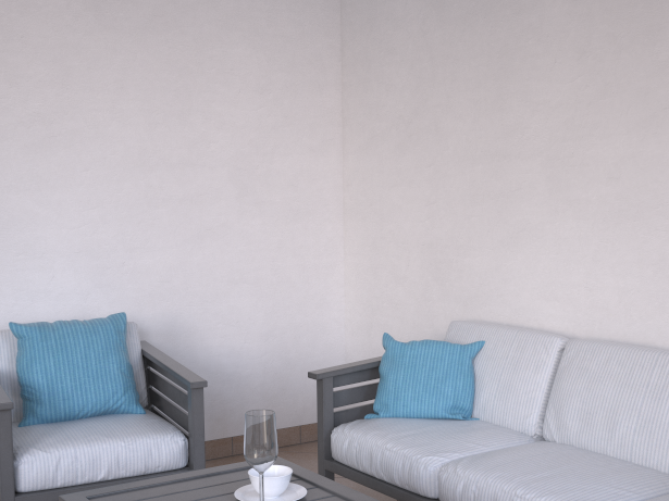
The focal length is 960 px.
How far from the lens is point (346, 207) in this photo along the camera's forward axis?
5119mm

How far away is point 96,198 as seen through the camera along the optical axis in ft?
14.5

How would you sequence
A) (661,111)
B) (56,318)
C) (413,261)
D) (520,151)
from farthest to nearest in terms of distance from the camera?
(413,261) > (56,318) > (520,151) > (661,111)

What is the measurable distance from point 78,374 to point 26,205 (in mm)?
842

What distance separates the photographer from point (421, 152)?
4.57m

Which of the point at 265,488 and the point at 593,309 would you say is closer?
the point at 265,488

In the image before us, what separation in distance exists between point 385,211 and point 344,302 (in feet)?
2.04

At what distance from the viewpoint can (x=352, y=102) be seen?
503 cm

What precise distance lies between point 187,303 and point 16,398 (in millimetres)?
1010

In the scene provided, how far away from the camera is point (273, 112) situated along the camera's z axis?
4890mm

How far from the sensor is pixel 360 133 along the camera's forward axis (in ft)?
16.3

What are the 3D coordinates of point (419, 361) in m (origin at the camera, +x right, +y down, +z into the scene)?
(0.34, 0.45, 3.89)

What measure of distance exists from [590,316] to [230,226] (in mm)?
1871

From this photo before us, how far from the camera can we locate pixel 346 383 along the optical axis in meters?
3.96

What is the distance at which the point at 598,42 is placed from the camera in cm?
365

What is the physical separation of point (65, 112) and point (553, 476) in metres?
2.64

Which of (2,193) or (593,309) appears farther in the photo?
(2,193)

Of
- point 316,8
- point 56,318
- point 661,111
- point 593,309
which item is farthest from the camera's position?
point 316,8

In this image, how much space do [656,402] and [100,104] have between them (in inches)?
107

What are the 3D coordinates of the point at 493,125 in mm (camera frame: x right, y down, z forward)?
(682, -536, 4152)

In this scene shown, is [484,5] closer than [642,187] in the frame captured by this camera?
No

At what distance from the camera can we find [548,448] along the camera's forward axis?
3.36 metres

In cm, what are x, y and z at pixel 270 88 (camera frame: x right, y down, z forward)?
(-32, -82, 487)
